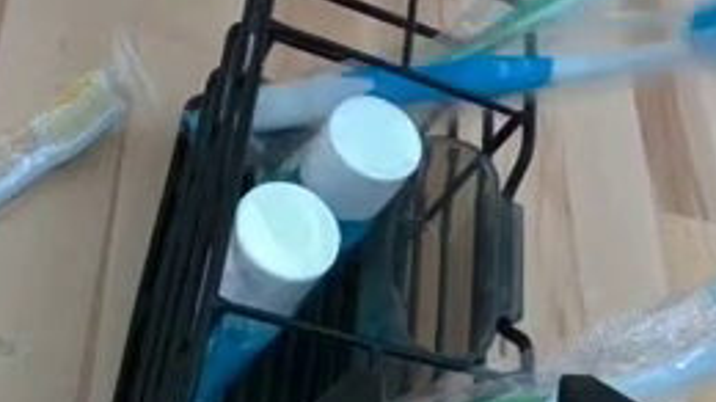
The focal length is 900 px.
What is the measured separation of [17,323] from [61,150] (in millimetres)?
55

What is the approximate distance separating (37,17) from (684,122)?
28.2cm

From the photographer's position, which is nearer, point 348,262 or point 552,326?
point 348,262

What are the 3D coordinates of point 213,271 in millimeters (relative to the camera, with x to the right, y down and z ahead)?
(-27, 14, 171)

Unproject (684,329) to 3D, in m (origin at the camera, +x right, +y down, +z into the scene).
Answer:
(0.058, 0.023, 0.156)

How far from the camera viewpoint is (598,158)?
379 mm

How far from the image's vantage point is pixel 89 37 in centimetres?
30.9

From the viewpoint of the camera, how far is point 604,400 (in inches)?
3.60

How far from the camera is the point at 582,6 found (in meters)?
0.222

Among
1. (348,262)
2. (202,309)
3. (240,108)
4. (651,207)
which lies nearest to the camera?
(202,309)

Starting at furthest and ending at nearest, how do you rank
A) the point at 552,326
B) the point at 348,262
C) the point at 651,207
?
the point at 651,207
the point at 552,326
the point at 348,262

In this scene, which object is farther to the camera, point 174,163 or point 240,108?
point 174,163

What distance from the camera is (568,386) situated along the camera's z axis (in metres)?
0.098

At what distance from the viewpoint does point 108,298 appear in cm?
26.7

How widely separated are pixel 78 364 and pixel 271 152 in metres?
0.083

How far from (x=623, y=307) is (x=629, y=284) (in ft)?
0.037

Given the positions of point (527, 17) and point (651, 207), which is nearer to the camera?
point (527, 17)

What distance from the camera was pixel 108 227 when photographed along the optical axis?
278mm

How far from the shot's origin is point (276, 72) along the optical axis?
33.4cm

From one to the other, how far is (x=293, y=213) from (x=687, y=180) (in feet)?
0.873

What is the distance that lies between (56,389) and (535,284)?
174 mm

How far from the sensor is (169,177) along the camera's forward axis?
276 mm

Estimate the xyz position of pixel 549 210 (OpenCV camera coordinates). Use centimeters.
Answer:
(7.6, 0.4, 35.4)
